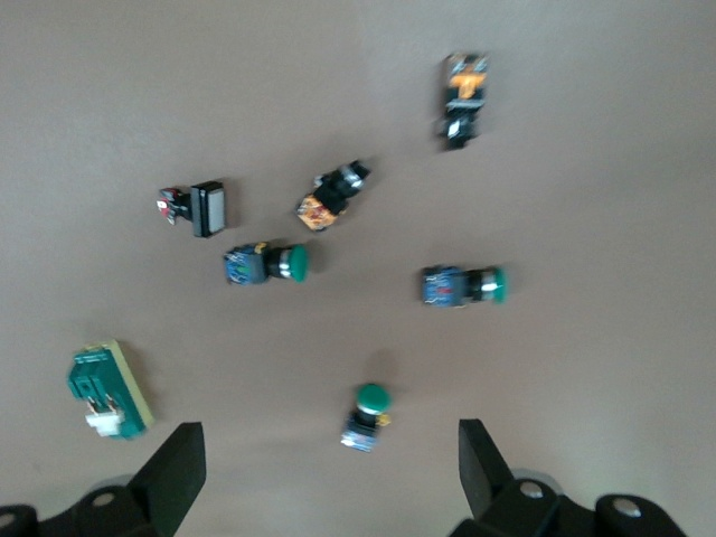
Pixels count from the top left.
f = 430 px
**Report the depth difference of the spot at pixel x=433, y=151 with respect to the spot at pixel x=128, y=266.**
-68 millimetres

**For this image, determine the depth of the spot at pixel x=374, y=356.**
492 millimetres

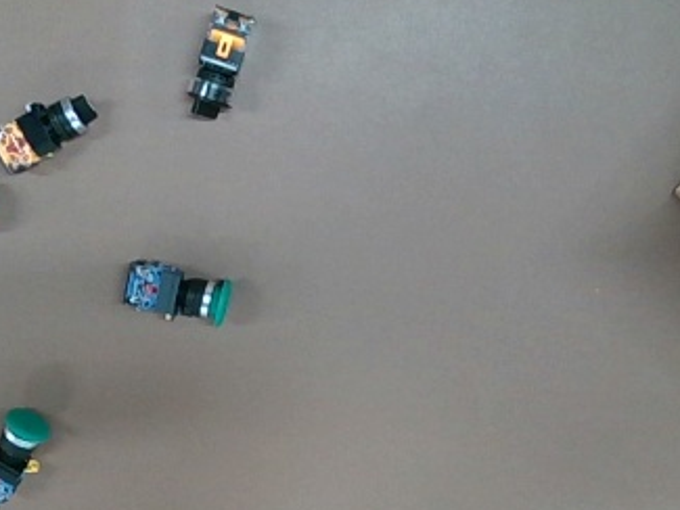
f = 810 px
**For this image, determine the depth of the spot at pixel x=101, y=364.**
637 millimetres

